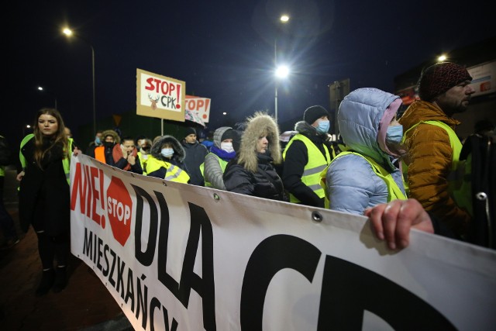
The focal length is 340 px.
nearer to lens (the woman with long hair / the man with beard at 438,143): the man with beard
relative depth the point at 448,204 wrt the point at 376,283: 67 cm
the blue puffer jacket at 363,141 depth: 158 cm
